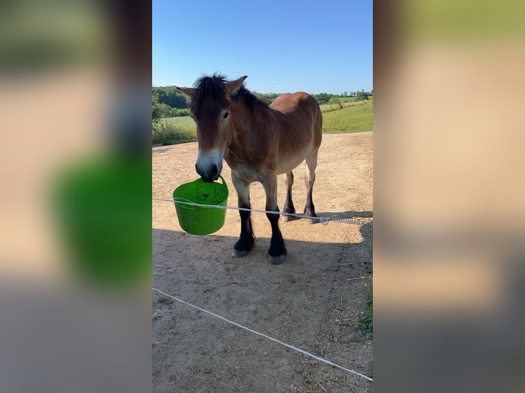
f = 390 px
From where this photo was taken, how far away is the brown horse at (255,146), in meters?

roughly 2.959 m

